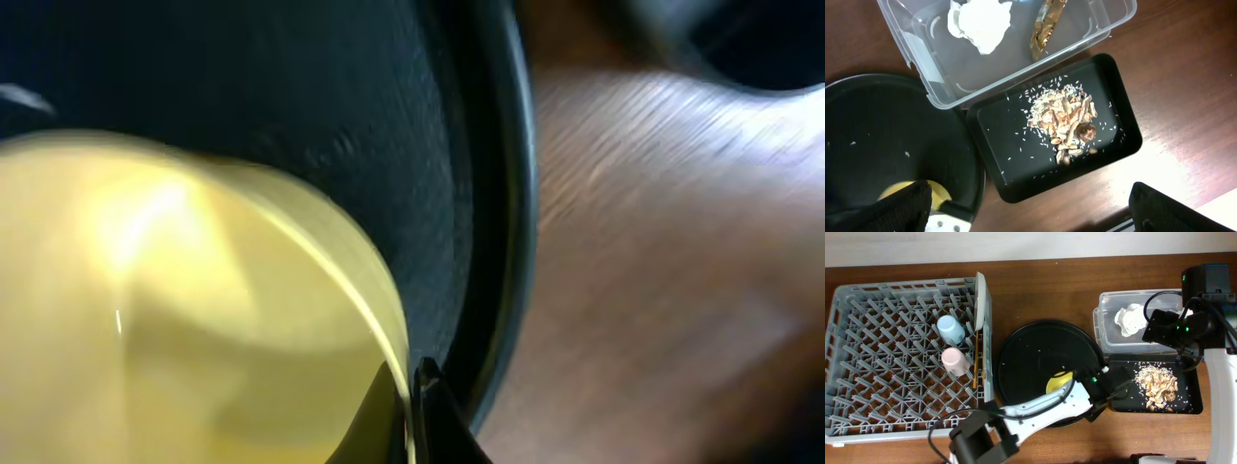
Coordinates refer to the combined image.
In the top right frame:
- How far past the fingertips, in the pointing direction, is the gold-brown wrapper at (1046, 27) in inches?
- 12.3 inches
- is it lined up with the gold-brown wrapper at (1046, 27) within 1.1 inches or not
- no
